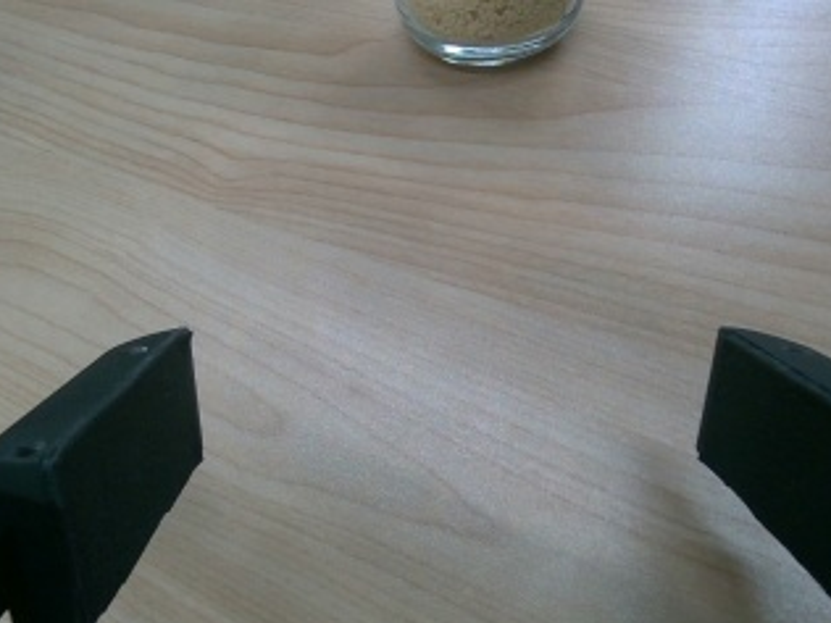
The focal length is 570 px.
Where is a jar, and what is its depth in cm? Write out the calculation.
Pixel: (474, 32)
Edge pixels: (408, 32), (566, 32)
Size in pixels = 566 − 408 = 158 px
Actual size ≈ 4.8 cm
Depth = focal length × actual size / size in pixels = 570 × 4.8 / 158 = 17.3 cm
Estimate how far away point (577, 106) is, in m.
0.167
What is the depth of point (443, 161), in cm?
16.1
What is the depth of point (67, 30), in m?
0.224
